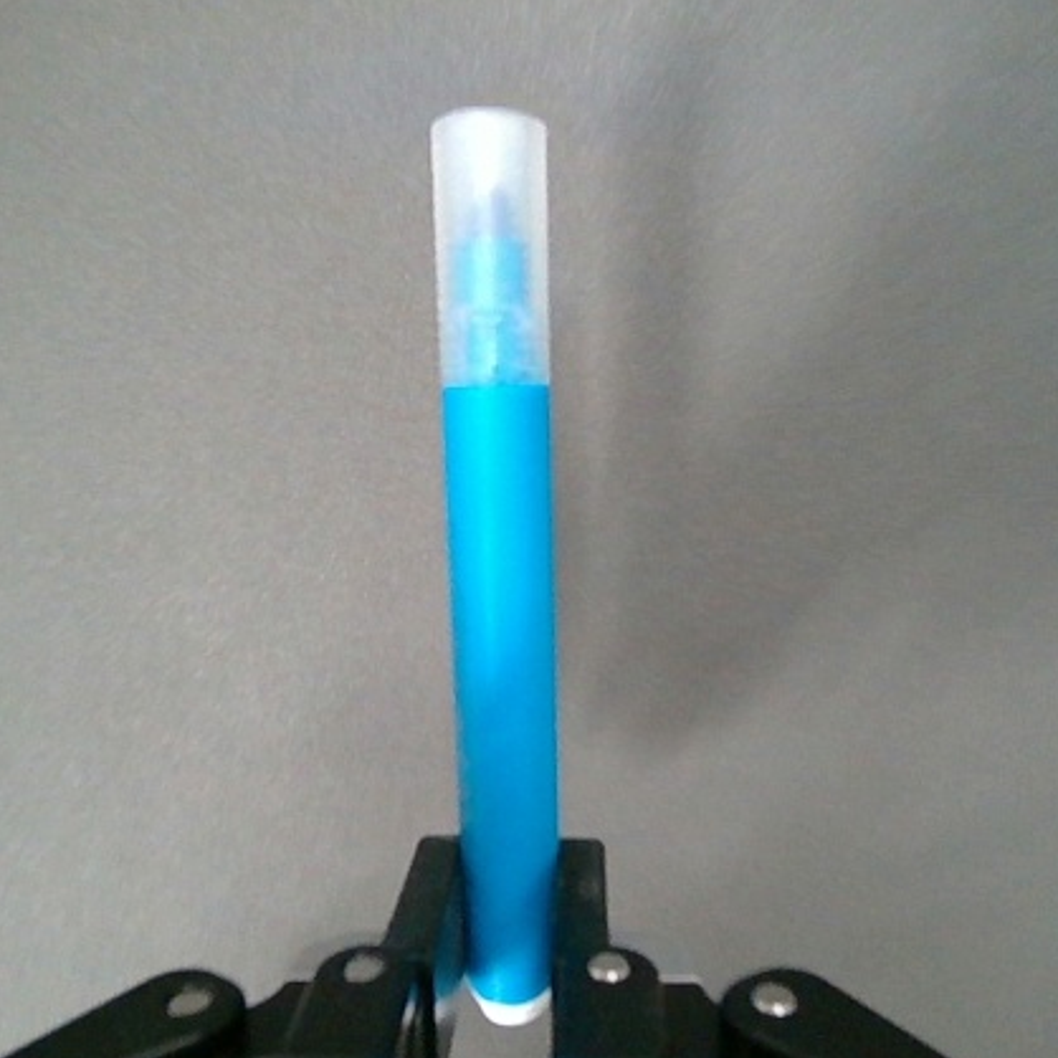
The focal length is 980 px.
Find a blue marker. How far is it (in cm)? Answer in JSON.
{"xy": [487, 150], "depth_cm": 12.5}
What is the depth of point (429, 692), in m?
0.207
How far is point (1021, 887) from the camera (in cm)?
21.5
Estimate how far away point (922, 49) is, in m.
0.181
